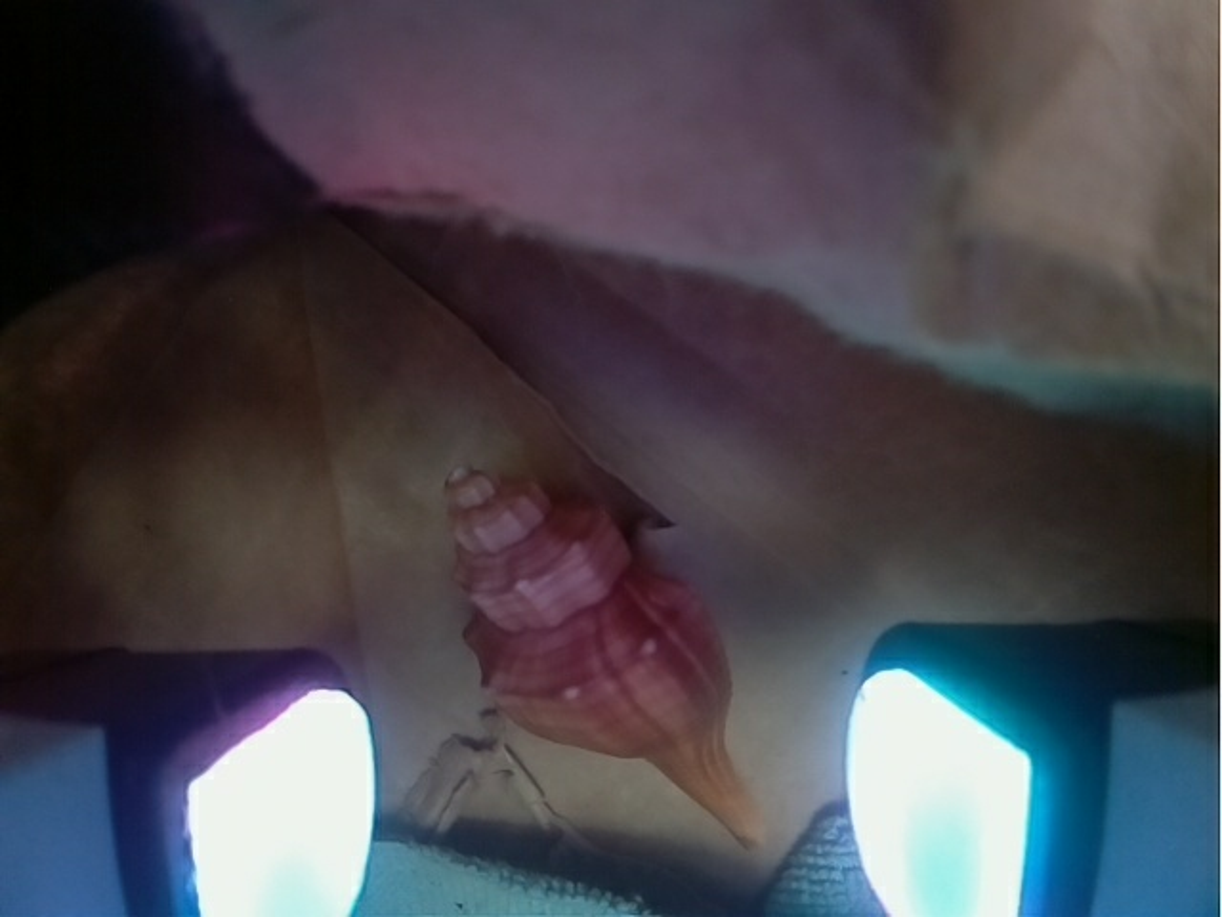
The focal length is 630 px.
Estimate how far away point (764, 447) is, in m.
0.105
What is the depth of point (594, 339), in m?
0.104
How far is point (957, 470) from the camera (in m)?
0.103
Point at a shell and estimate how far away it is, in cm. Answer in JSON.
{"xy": [600, 654], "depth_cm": 8.4}
